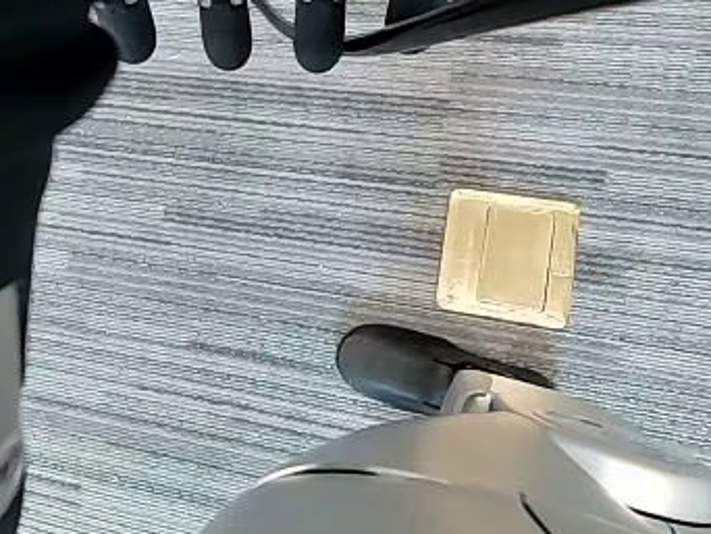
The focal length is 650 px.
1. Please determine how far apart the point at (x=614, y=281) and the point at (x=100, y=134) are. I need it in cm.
48.4 centimeters
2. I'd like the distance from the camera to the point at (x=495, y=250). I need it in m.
0.582 meters
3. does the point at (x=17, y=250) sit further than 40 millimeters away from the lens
yes
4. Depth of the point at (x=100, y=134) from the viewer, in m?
0.611 meters
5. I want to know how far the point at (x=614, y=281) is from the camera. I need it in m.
0.589 meters
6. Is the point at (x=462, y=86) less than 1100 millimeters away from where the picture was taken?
yes
